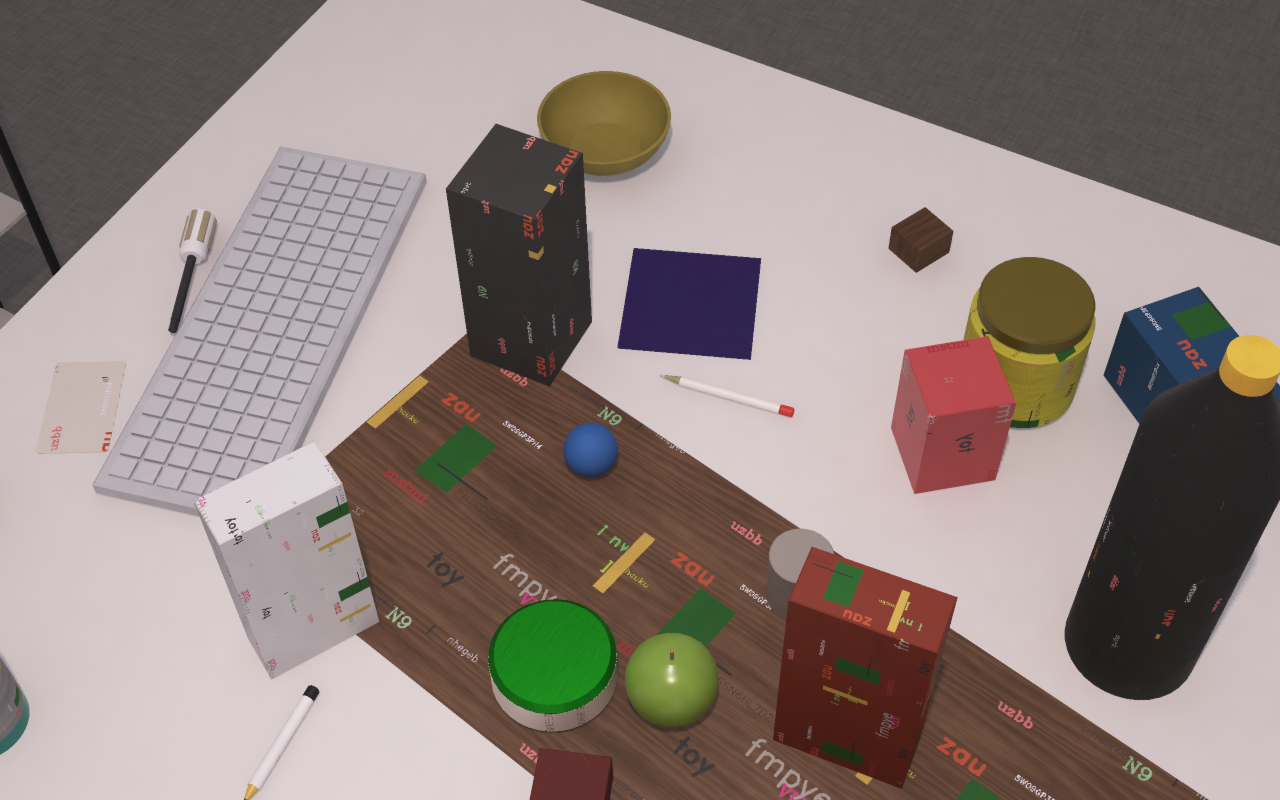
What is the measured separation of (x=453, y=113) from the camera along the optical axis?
1.483 meters

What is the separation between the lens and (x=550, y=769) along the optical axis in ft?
3.527

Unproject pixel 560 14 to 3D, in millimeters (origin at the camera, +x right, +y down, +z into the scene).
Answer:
(-73, -353, 1560)

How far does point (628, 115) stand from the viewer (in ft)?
4.803

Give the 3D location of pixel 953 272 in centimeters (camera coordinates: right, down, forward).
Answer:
(25.1, -10.2, 136.5)

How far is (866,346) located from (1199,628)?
35.9cm

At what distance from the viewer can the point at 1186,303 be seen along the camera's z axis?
1244 millimetres

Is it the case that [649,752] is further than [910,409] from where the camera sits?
No

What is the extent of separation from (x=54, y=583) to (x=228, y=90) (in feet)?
5.489

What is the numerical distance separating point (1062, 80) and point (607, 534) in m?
1.765

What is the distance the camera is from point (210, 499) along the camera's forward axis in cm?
103.5

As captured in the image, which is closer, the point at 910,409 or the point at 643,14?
the point at 910,409

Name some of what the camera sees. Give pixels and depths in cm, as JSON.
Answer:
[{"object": "box", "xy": [952, 414], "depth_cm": 116.4}, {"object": "tile", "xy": [690, 304], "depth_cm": 134.5}]

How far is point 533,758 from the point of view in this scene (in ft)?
3.657

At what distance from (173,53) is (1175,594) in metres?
2.178

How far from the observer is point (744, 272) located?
53.74 inches

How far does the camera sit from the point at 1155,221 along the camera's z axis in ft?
4.579

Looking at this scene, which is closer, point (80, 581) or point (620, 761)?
point (620, 761)
